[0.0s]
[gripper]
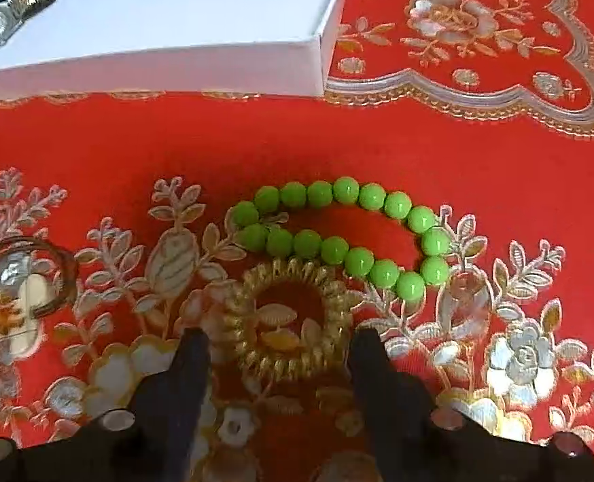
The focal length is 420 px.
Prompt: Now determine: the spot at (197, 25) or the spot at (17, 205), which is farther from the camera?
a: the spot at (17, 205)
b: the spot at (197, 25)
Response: b: the spot at (197, 25)

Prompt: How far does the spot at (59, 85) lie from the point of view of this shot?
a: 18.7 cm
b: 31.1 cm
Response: a: 18.7 cm

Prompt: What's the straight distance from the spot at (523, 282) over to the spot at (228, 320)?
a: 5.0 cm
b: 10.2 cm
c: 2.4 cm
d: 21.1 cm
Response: b: 10.2 cm

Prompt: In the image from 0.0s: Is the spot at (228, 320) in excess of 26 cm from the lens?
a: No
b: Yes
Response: a: No

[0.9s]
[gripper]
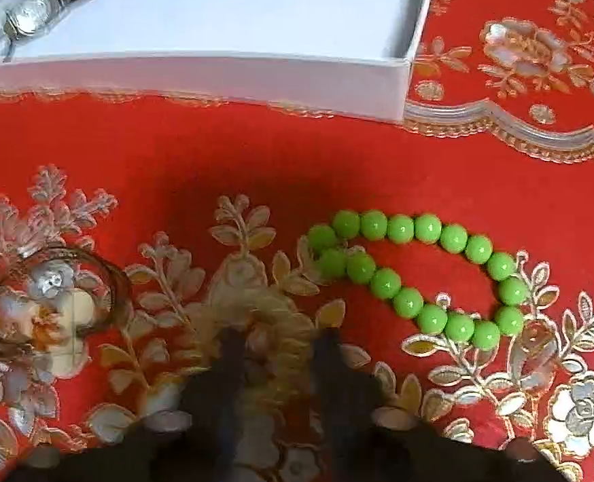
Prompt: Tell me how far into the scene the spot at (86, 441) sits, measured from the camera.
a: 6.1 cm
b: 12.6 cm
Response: b: 12.6 cm

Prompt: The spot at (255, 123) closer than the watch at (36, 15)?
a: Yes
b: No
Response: a: Yes

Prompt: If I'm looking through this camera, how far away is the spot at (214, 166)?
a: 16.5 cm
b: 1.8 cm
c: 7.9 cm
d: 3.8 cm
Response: a: 16.5 cm

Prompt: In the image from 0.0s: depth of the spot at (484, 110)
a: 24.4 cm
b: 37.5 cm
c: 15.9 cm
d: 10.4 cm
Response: c: 15.9 cm

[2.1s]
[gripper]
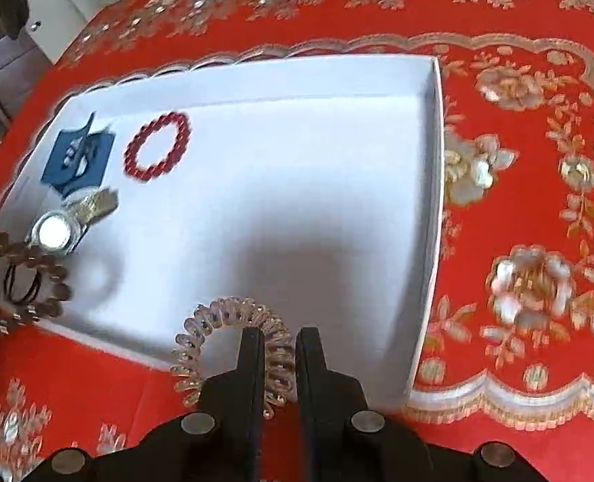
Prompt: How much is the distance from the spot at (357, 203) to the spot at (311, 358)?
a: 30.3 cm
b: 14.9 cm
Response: b: 14.9 cm

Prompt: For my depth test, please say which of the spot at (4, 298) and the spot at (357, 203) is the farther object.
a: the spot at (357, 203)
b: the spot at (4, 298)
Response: b: the spot at (4, 298)

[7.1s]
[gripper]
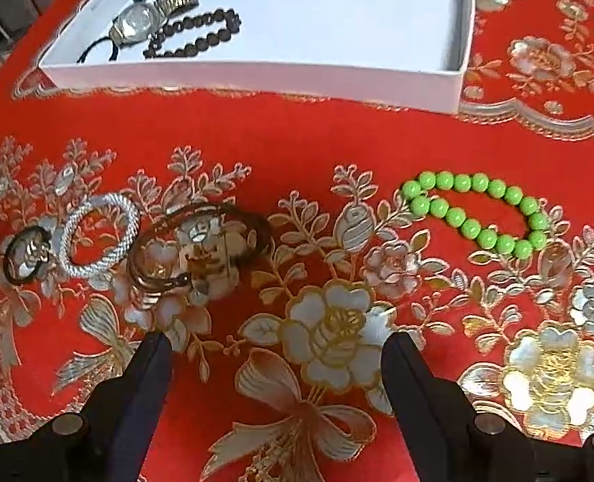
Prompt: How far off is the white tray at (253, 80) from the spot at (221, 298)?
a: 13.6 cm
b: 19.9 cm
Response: a: 13.6 cm

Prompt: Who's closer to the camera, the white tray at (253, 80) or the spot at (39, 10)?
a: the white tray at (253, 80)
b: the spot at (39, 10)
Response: a: the white tray at (253, 80)

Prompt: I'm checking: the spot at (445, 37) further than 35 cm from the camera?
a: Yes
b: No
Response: b: No

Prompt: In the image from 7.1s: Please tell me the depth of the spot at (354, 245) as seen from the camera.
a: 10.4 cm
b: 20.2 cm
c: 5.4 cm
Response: b: 20.2 cm

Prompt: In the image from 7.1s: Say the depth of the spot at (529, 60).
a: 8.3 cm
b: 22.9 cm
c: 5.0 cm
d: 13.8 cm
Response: b: 22.9 cm

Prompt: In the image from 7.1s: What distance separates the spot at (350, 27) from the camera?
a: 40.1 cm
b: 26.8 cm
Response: b: 26.8 cm

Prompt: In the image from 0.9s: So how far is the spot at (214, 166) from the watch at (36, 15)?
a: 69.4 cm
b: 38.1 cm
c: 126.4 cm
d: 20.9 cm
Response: d: 20.9 cm

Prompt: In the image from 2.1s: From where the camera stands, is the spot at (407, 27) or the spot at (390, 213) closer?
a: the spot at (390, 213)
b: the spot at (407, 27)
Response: a: the spot at (390, 213)

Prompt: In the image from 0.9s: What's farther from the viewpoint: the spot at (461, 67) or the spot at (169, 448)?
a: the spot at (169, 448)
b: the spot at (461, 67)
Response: b: the spot at (461, 67)

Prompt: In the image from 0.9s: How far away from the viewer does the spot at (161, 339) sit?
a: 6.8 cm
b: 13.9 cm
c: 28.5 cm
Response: b: 13.9 cm

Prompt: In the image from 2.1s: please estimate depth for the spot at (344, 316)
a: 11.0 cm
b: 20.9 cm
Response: b: 20.9 cm

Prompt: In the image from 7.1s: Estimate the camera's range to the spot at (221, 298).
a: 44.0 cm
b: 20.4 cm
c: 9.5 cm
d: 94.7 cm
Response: b: 20.4 cm

